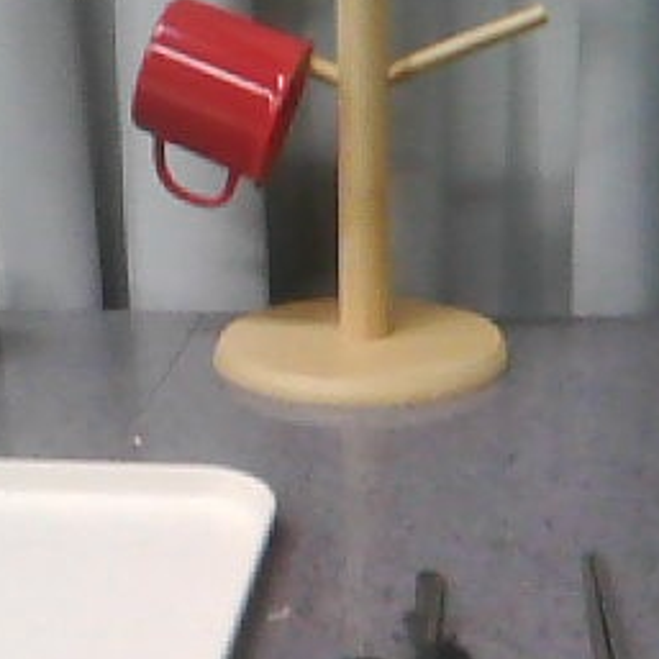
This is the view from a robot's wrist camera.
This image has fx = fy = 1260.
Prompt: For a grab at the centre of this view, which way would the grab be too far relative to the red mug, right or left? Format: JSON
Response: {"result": "right"}

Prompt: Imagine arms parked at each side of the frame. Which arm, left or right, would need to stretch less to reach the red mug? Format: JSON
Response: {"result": "left"}

